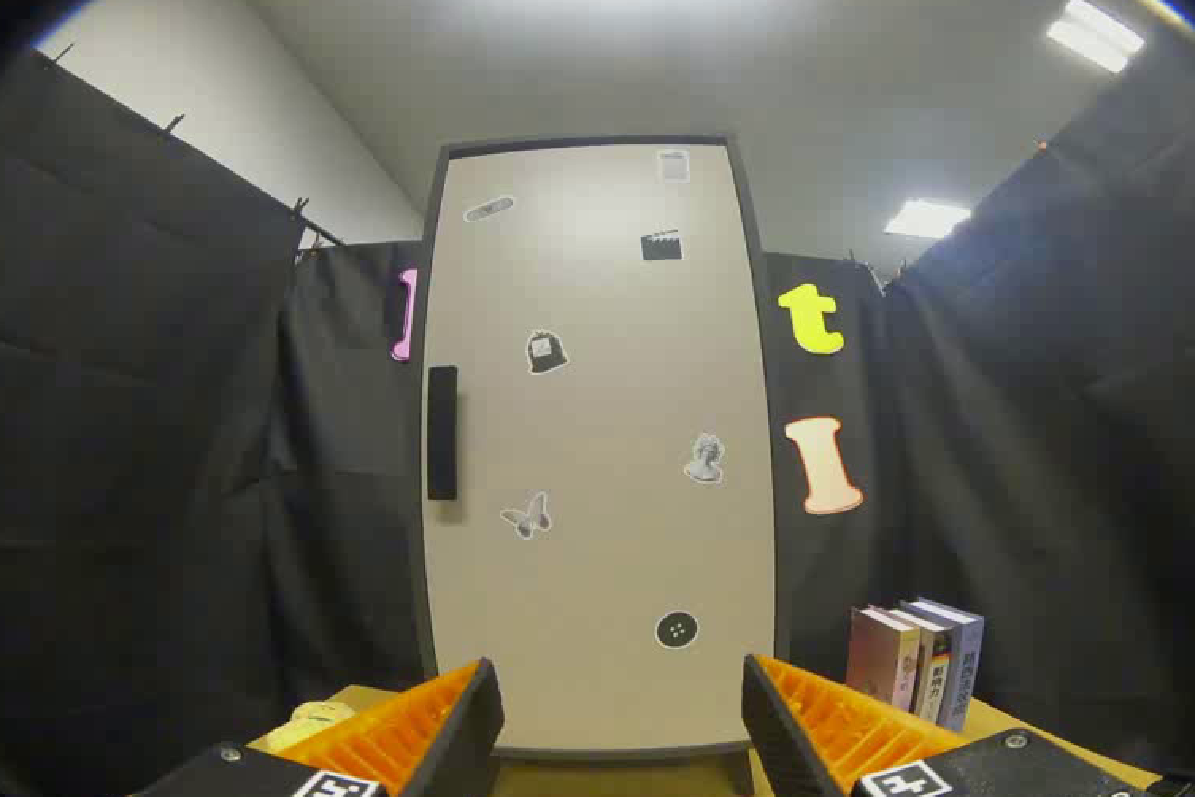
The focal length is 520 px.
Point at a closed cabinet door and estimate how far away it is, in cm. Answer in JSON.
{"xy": [599, 458], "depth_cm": 48.9}
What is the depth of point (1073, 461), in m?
0.734
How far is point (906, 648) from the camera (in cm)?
51.5
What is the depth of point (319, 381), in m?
1.139
